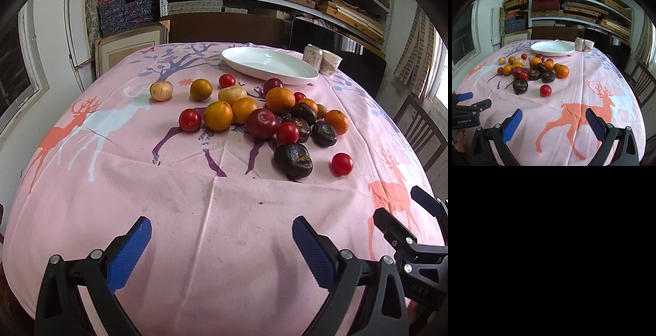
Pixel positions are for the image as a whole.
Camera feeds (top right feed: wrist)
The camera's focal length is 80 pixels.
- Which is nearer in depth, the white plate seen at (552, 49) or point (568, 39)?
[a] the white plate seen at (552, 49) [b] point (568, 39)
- [a]
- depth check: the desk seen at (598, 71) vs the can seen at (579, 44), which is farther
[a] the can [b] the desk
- [a]
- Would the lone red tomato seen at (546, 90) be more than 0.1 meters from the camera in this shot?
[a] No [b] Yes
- [b]
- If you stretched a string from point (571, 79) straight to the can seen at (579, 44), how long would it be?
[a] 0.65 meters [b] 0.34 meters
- [b]
